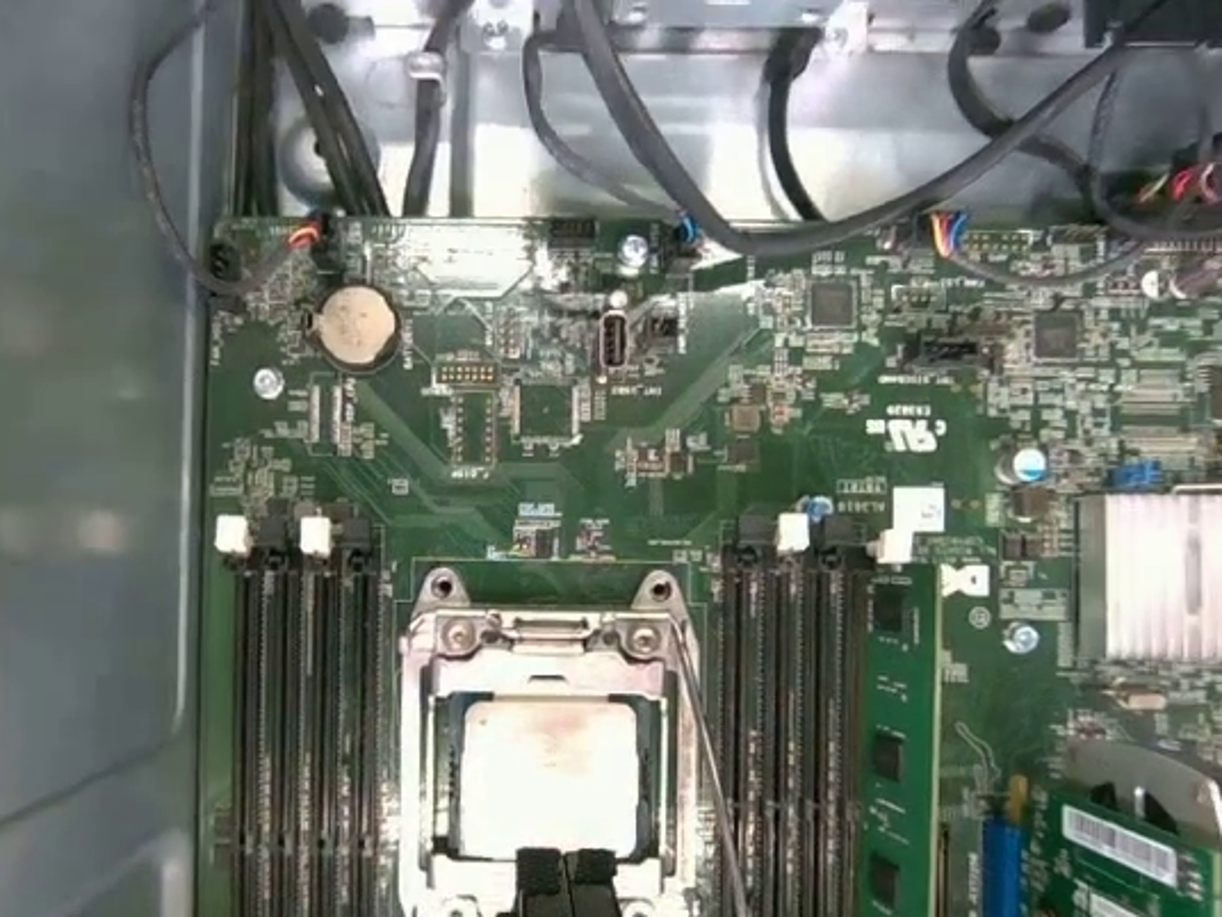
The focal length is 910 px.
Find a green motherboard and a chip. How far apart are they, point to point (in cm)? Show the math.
Green motherboard: pixel (523, 427), depth ≈ 23.4 cm
Chip: pixel (831, 295), depth ≈ 23.3 cm
Gap across the image ≈ 8.7 cm
Depth gap = 23.4 - 23.3 = 0.1 cm
Straight-line distance = sqrt(gap across the image^2 + depth gap^2) = sqrt(8.7^2 + 0.1^2) = 8.7 cm
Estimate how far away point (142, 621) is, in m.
0.21
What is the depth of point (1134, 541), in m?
0.22
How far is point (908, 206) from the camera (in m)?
0.22
